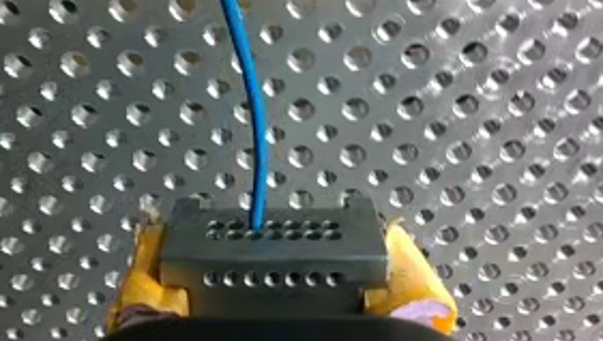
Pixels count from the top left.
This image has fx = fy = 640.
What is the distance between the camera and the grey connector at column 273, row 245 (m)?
0.121
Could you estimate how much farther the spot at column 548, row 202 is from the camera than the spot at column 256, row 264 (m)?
0.149
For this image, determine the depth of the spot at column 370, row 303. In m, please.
0.119
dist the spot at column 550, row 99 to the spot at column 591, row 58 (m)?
0.019
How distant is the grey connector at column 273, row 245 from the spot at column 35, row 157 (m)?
0.160
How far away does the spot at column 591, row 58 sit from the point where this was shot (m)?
0.236
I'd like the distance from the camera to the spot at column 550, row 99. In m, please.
0.242
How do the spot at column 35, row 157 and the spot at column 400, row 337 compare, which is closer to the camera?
spot at column 400, row 337
